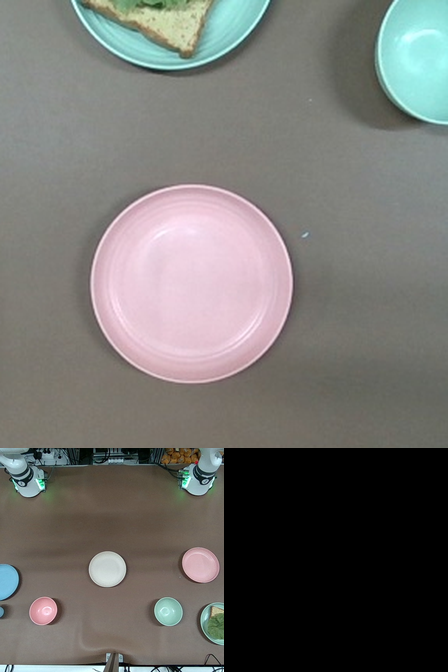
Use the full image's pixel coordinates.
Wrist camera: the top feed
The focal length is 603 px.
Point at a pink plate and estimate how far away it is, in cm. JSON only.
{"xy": [191, 284], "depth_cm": 61.3}
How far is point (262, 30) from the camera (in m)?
0.577
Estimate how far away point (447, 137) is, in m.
0.585
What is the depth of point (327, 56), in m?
0.578
